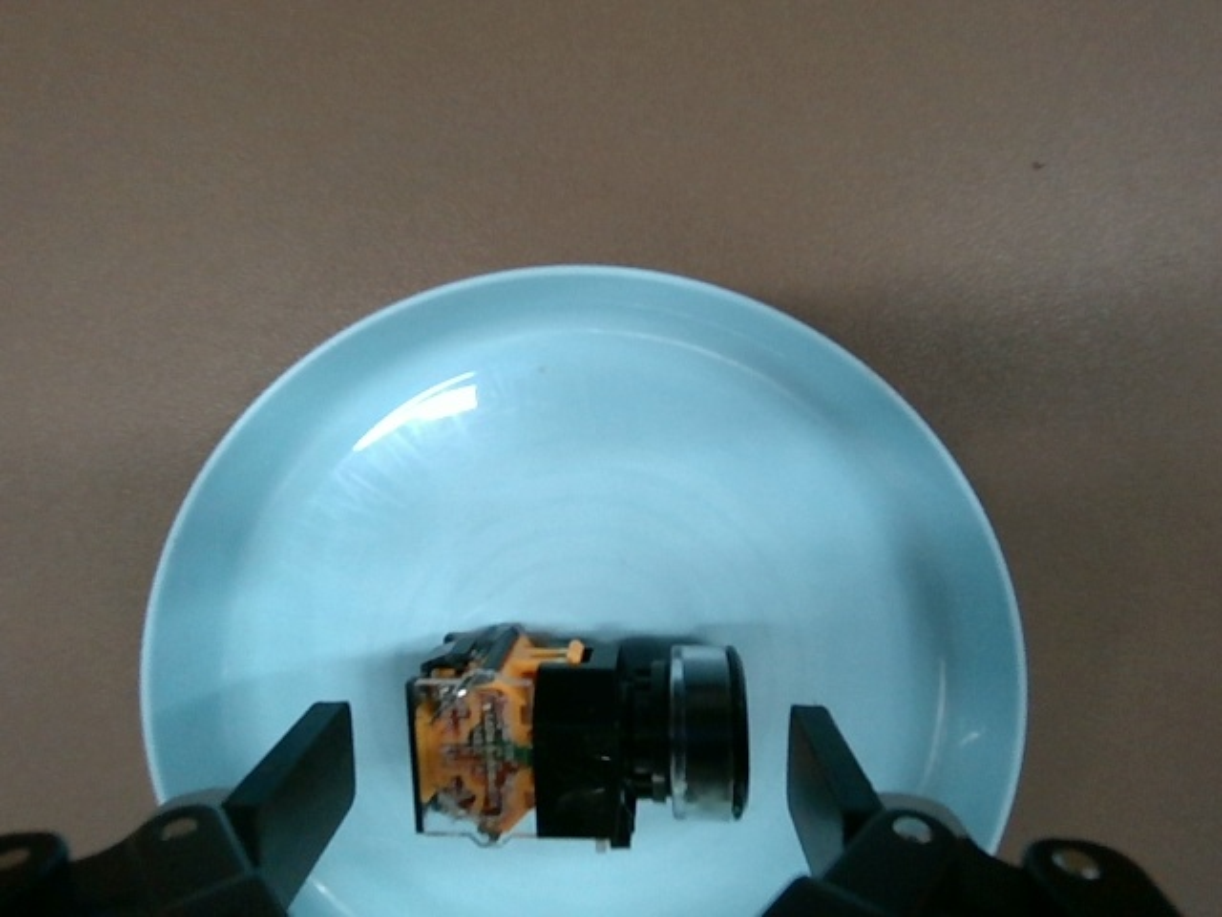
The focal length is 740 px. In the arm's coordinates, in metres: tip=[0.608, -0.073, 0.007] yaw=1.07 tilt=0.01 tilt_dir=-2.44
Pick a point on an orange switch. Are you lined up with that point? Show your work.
Orange switch: at (575, 747)
Spot straight below the gripper: (570, 746)
Error right in the picture ~ 0.003 m
Error up in the picture ~ 0.011 m
Picture right, in the arm's axes = (cos(yaw), sin(yaw)) = (cos(1.07), sin(1.07)) = (0.480, 0.877)
Picture up, in the arm's axes = (-sin(yaw), cos(yaw)) = (-0.877, 0.480)
Move = error right * picture right + error up * picture up = 0.003 * (0.480, 0.877) + 0.011 * (-0.877, 0.480) = (-0.008, 0.008) m
New position = tip + move = (0.608, -0.073) + (-0.008, 0.008) = (0.600, -0.065) m
Distance to move = sqrt((-0.008)**2 + 0.008**2) = 0.011 m
Lined up (within 0.02 m)? 0.011 < 0.02, so yes
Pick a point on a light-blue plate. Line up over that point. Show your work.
Light-blue plate: at (575, 383)
Spot straight below the gripper: (570, 746)
Error right in the picture ~ 0.004 m
Error up in the picture ~ 0.080 m
Picture right, in the arm's axes = (cos(yaw), sin(yaw)) = (cos(1.07), sin(1.07)) = (0.480, 0.877)
Picture up, in the arm's axes = (-sin(yaw), cos(yaw)) = (-0.877, 0.480)
Move = error right * picture right + error up * picture up = 0.004 * (0.480, 0.877) + 0.080 * (-0.877, 0.480) = (-0.068, 0.042) m
New position = tip + move = (0.608, -0.073) + (-0.068, 0.042) = (0.540, -0.031) m
Distance to move = sqrt((-0.068)**2 + 0.042**2) = 0.080 m
Lined up to begin with (within 0.02 m)? 0.080 >= 0.02, so no
